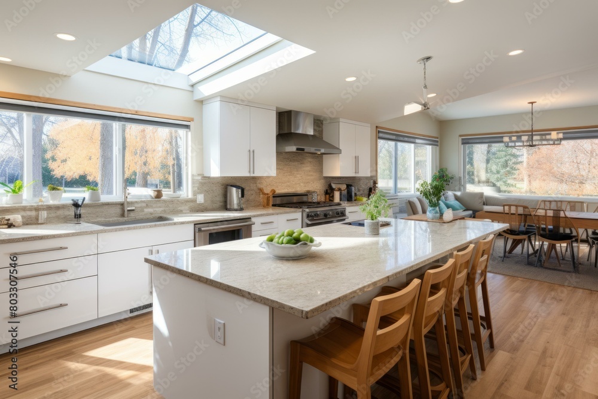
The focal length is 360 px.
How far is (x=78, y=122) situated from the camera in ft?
11.5

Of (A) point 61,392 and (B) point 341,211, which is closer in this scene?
(A) point 61,392

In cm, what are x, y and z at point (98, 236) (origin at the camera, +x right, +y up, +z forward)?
(-165, -31, 298)

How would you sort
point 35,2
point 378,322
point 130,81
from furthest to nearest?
point 130,81 → point 35,2 → point 378,322

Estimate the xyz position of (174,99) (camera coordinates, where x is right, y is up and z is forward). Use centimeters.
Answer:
(-140, 112, 408)

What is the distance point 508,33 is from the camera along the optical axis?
9.83ft

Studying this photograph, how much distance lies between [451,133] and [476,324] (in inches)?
290

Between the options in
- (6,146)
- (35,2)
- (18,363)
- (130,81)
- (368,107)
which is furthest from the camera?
(368,107)

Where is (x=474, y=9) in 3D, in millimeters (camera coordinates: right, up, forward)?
(1230, 1332, 2537)

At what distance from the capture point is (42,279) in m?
2.72

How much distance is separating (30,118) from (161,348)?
255 centimetres

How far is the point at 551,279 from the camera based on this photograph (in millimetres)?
4648

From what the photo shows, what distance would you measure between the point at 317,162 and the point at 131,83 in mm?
3028

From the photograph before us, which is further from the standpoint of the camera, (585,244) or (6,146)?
(585,244)

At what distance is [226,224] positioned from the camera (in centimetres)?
380

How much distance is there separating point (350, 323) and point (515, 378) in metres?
1.45

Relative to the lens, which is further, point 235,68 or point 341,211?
point 341,211

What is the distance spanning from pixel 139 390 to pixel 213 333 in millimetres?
989

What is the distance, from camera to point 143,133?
3.94m

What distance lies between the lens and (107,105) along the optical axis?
140 inches

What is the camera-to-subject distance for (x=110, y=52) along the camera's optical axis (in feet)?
9.24

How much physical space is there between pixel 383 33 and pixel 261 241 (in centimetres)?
187

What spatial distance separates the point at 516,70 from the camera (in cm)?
397
